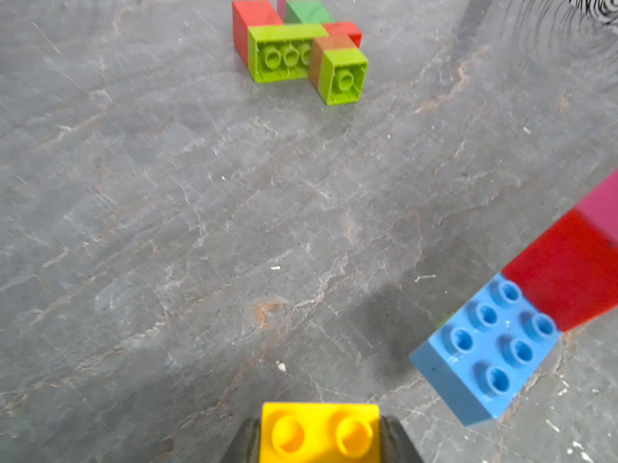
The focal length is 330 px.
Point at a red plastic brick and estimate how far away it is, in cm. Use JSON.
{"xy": [575, 272], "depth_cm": 11.7}
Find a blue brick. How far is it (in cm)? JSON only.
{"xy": [482, 354], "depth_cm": 12.1}
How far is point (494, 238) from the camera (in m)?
0.23
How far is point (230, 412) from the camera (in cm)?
15.0
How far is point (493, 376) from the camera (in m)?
0.12
